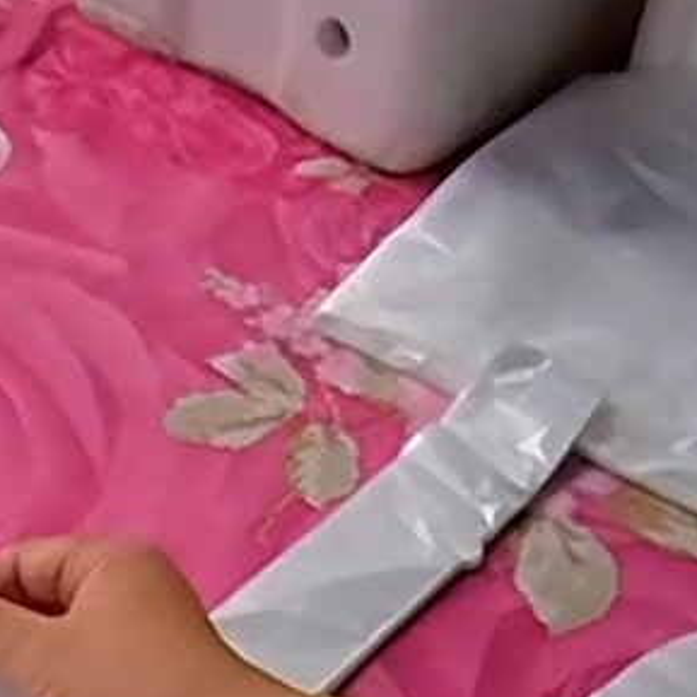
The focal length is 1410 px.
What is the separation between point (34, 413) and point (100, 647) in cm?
24.5

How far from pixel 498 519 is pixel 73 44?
453 millimetres

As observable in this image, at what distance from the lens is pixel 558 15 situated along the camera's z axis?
827 millimetres

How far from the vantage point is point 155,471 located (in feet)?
2.009

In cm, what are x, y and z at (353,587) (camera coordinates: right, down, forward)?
(0.2, 9.6, 56.6)

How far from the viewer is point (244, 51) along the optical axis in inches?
33.51

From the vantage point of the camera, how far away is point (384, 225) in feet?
2.574

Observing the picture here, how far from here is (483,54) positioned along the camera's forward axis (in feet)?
2.654

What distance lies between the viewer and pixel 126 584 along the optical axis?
41.4 centimetres

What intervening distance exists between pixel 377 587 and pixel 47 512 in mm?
142

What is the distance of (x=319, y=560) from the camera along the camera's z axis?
1.868 feet

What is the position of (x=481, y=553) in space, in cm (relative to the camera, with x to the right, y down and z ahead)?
(5.5, 8.5, 59.4)

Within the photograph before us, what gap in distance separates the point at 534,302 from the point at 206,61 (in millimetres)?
288

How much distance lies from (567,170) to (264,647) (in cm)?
38.7

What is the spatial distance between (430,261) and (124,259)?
0.157 metres

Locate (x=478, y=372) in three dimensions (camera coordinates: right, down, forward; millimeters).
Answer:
(61, 12, 680)

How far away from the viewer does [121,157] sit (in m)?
0.799

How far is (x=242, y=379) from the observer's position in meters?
0.665
